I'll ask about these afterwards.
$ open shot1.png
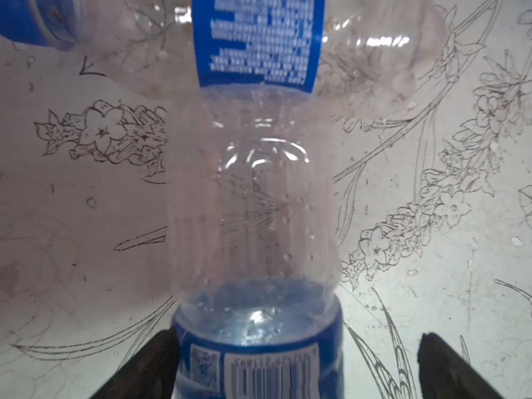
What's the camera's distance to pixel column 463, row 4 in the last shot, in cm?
15.3 cm
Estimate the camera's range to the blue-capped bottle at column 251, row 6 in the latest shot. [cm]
8.9 cm
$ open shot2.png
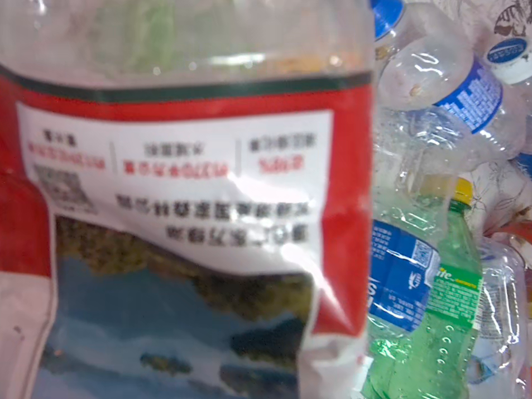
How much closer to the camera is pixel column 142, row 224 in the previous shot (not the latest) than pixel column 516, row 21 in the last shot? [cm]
28.6 cm
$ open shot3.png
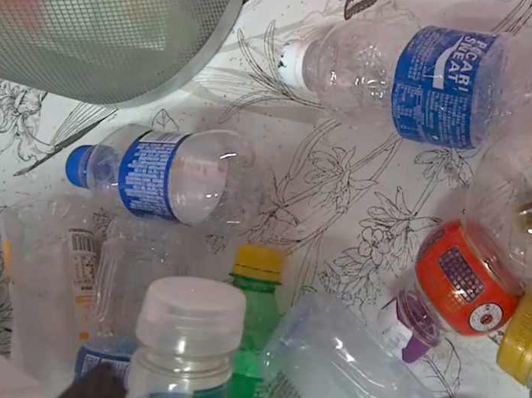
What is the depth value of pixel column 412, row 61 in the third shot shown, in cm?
26.6 cm
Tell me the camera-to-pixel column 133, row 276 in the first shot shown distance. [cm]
15.0 cm
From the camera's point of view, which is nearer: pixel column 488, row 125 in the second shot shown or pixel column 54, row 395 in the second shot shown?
pixel column 54, row 395 in the second shot shown
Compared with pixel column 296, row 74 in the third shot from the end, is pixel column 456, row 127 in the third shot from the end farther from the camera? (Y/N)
Y
